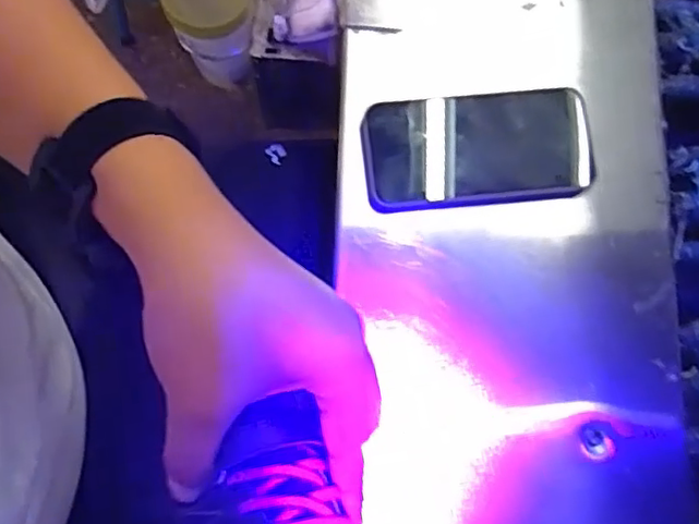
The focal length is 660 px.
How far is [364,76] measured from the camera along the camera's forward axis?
0.532 meters

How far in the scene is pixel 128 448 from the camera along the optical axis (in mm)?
502

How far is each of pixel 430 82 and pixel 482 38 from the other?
0.172 feet

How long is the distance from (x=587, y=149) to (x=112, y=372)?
0.383 meters

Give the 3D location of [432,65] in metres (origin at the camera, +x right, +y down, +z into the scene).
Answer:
(0.065, -0.155, 0.514)

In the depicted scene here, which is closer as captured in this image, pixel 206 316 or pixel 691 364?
pixel 206 316

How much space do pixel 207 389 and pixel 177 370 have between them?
0.047ft

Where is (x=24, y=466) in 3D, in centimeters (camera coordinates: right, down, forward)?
(-17.5, 11.0, 35.8)

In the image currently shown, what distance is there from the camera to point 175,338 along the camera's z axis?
26.6 centimetres

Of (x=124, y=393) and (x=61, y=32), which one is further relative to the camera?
(x=124, y=393)

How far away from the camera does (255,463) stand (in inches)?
10.95

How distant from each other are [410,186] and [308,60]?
0.166 m

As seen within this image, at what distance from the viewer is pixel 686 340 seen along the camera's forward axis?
0.505 meters

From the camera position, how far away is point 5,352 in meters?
0.368

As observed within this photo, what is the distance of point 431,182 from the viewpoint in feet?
1.519

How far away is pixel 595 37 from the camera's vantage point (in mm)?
508

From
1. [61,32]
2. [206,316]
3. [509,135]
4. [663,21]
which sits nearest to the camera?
[206,316]

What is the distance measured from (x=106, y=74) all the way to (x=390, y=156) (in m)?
0.215

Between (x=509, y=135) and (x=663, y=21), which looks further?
(x=663, y=21)

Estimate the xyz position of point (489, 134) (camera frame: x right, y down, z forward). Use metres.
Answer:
(0.100, -0.092, 0.469)

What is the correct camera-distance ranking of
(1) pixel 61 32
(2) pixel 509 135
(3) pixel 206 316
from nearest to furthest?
(3) pixel 206 316, (1) pixel 61 32, (2) pixel 509 135

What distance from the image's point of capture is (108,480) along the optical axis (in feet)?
1.620

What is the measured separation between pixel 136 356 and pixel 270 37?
0.283 metres
